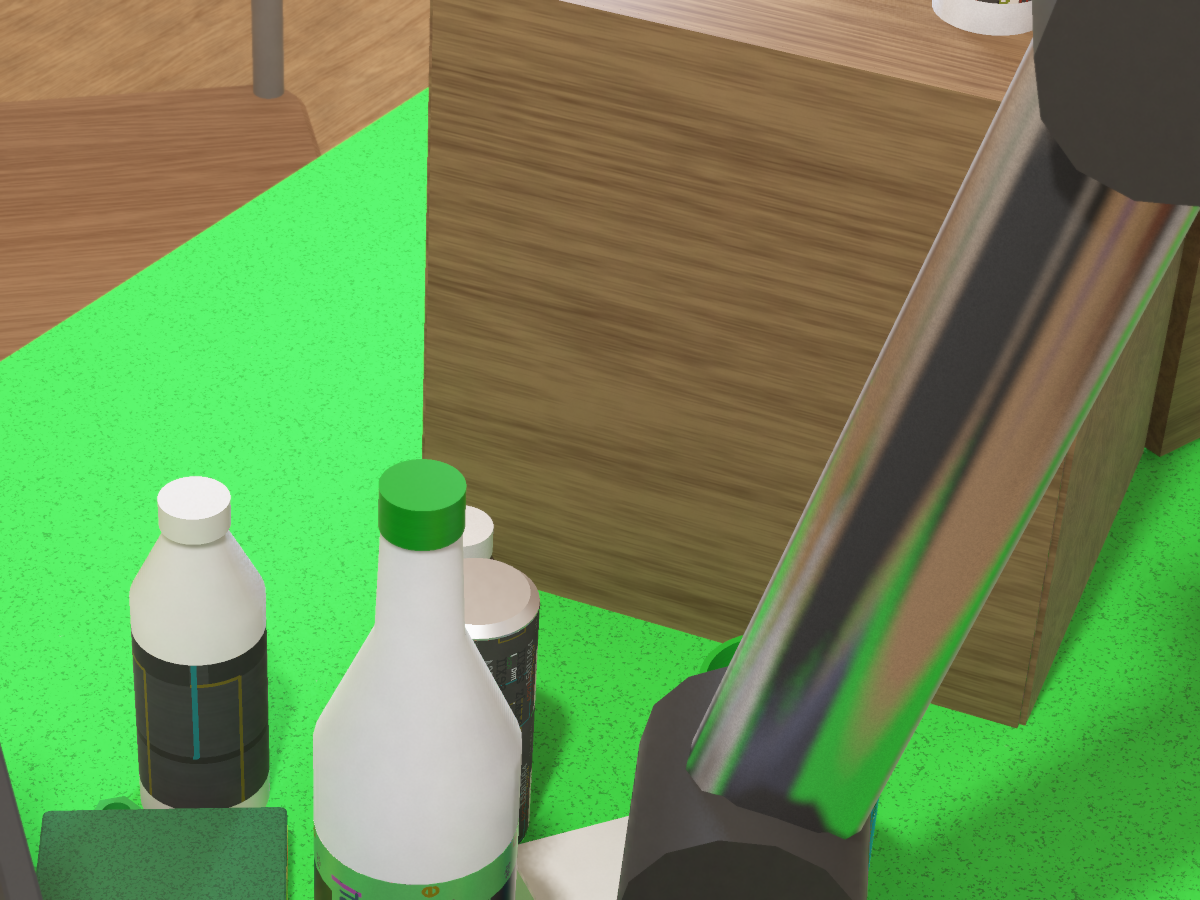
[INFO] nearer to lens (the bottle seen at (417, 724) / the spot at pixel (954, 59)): the bottle seen at (417, 724)
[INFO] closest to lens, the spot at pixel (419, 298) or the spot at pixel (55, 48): the spot at pixel (419, 298)
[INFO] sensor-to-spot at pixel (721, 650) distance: 4.1 ft
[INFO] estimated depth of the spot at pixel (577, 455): 4.5 ft
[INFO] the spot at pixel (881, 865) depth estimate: 4.2 ft
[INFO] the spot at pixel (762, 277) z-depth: 4.2 ft
